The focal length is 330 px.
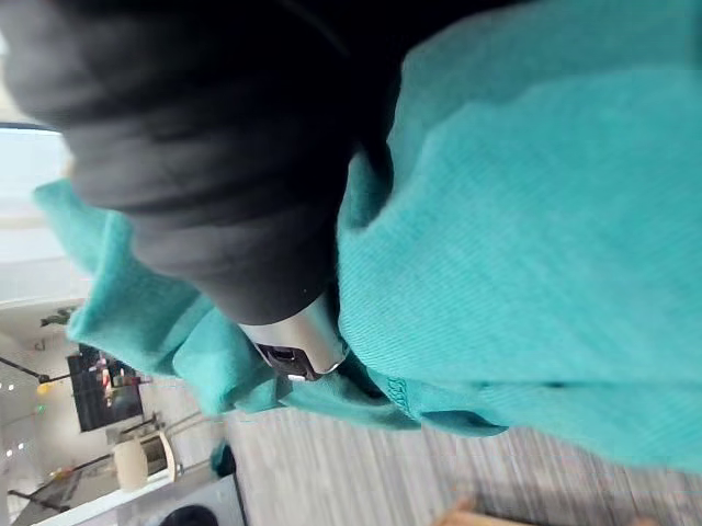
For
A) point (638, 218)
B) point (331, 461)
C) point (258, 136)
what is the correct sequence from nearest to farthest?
point (638, 218) < point (258, 136) < point (331, 461)

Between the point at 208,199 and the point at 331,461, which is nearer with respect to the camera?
the point at 208,199

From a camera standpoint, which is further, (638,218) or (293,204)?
(293,204)

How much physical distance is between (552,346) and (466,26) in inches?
2.11

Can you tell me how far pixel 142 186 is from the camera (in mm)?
58

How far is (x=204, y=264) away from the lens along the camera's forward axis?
7.1 cm

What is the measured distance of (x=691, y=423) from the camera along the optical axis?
0.135 feet

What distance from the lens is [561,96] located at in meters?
0.041

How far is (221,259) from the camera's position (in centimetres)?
6.7

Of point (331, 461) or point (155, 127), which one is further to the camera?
point (331, 461)

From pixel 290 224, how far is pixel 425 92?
1.29 inches

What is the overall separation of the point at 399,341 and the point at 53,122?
0.077 meters

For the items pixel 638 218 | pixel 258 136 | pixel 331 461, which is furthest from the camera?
pixel 331 461

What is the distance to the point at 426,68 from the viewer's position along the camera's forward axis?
0.177 feet

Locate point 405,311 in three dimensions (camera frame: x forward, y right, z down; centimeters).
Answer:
(6.3, 1.2, 0.7)

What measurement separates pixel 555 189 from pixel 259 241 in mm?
48

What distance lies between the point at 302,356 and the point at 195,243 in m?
0.039

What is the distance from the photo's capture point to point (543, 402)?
0.056 metres

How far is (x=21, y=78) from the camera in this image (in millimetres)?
57

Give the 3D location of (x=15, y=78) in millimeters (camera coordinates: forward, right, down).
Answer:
(58, -60, -36)

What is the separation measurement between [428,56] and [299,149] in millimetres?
27

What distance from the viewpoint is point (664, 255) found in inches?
1.31

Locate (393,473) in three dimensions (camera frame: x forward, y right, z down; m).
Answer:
(0.983, 0.149, 0.586)
